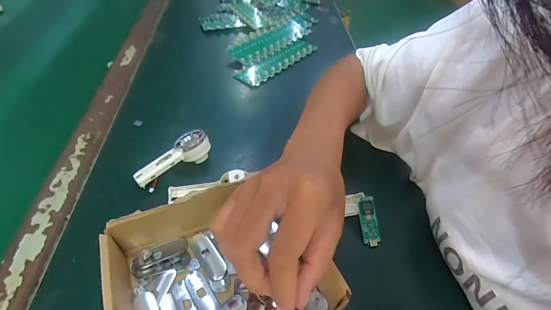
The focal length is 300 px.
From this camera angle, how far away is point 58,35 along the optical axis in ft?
2.654

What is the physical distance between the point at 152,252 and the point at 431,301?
0.950ft

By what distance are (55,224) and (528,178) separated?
0.408 m

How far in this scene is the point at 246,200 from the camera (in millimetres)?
207

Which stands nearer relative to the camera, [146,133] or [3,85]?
[146,133]

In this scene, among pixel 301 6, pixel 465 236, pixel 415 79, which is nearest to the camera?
pixel 465 236

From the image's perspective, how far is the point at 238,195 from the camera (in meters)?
0.221

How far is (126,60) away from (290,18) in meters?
0.344

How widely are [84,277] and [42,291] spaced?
33mm

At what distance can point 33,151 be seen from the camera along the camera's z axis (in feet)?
3.140

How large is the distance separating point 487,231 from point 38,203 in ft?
1.397

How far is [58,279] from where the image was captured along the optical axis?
0.887 feet

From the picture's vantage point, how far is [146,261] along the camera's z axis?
285 millimetres

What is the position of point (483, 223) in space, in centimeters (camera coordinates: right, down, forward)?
(17.0, 5.6, 24.8)

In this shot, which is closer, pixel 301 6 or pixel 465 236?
pixel 465 236

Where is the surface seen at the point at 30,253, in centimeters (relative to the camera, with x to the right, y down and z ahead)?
(-22.9, 9.2, 28.4)

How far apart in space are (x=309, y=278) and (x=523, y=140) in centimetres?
17.6

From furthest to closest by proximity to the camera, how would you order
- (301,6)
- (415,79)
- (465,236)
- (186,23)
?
(301,6), (186,23), (415,79), (465,236)

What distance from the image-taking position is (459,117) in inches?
10.89

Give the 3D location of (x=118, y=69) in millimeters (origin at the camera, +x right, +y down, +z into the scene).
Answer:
(-250, -137, 483)

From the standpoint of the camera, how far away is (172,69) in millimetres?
506

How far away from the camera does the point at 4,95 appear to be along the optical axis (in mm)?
843

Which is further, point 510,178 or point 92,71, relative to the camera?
point 92,71
